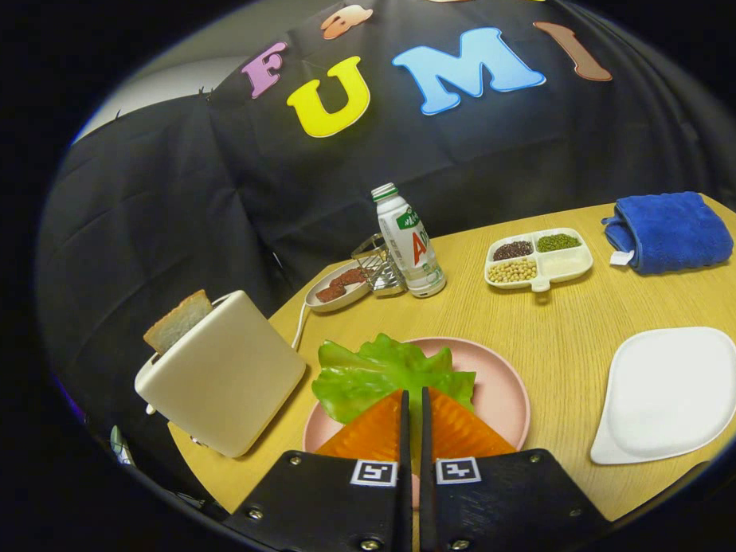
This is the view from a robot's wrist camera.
Prompt: Which is at less depth: the surface at (592,244) or the surface at (199,234)?
Response: The surface at (592,244)

Prompt: Give me the range from the camera to the surface at (570,212). I need it in centimeters.
Response: 44.8 centimeters

Prompt: In this picture, how far from the camera is the surface at (248,209), in centimeters?
Response: 109.3 centimeters

Prompt: Is the surface at (307,261) less than 60 centimeters from the camera? Answer yes or no.
Response: No

Prompt: Need to know how much deeper the surface at (334,201) is than the surface at (424,103). I need it in centimeters.
Response: 29.7 centimeters

